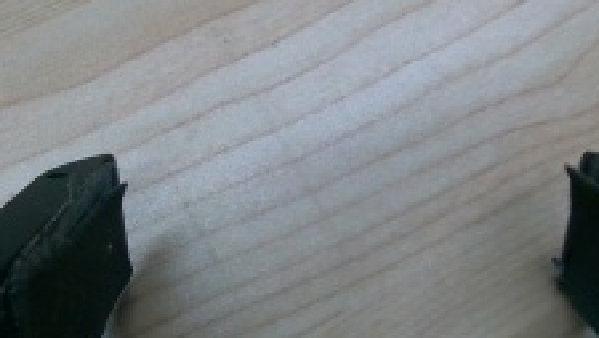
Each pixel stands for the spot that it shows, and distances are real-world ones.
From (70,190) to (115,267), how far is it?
15 millimetres

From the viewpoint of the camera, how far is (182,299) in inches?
3.95

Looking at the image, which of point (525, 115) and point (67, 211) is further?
point (525, 115)

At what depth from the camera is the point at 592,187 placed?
3.13 inches

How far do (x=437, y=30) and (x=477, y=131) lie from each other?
0.082ft

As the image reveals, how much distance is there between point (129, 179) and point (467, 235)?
64 mm

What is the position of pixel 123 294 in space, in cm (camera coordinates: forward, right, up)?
(10.2, -3.1, -2.2)

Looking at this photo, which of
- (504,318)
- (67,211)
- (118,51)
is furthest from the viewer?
(118,51)

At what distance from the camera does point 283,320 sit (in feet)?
0.322

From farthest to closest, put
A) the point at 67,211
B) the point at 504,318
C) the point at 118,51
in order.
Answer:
the point at 118,51 > the point at 504,318 > the point at 67,211

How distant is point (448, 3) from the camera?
0.127 metres

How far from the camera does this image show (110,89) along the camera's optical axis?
120 mm

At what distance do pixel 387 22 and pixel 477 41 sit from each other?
0.76 inches

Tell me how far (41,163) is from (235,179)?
0.126ft

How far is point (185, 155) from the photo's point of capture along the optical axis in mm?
113

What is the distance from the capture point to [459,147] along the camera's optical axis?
111 millimetres

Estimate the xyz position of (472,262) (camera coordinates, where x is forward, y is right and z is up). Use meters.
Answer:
(0.101, 0.031, -0.017)

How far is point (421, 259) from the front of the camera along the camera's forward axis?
0.102 metres

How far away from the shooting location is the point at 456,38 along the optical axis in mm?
123

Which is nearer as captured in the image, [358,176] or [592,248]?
[592,248]

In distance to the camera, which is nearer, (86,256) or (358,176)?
(86,256)

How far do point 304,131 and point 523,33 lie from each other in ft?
0.169

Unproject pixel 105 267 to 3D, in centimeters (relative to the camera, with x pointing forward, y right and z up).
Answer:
(8.1, -2.7, -1.4)
